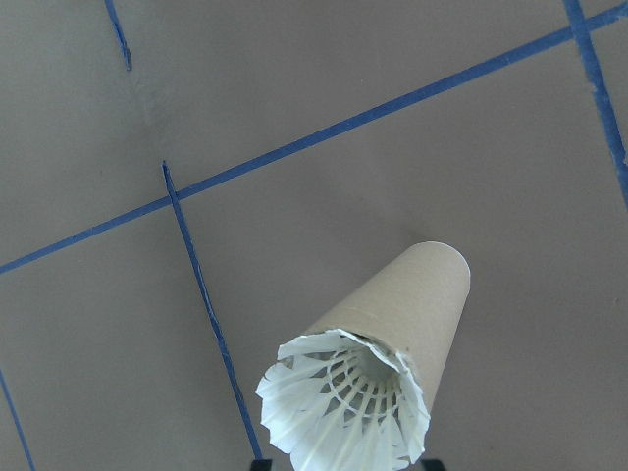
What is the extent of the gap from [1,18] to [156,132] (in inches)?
9.97

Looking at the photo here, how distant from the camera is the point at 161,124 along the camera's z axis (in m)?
0.466

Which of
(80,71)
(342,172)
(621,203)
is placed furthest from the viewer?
(80,71)

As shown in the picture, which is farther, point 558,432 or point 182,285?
point 182,285

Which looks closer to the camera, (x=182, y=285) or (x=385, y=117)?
(x=385, y=117)

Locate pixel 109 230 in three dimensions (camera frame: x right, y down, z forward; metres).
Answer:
(-0.222, -0.015, 0.502)

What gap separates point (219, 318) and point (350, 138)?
0.714 feet

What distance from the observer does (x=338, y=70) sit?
0.398 metres

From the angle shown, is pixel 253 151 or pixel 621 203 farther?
pixel 253 151

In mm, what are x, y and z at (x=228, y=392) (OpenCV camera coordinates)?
(-86, 150, 467)

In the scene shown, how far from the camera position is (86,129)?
499 mm

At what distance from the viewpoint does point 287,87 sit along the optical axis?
415 millimetres

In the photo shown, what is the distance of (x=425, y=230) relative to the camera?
15.17 inches

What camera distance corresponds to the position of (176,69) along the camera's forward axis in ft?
1.489

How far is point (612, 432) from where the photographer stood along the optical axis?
0.350 m

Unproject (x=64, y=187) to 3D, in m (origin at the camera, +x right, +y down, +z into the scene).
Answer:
(-0.279, -0.063, 0.517)

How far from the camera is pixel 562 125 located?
0.343m

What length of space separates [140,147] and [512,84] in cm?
35.4

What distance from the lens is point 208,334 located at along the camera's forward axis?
0.470 m

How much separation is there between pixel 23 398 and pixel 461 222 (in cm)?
55.7

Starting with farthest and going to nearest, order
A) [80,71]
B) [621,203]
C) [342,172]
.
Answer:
1. [80,71]
2. [342,172]
3. [621,203]

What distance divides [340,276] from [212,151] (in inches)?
6.81

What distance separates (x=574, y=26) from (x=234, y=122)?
28.7cm
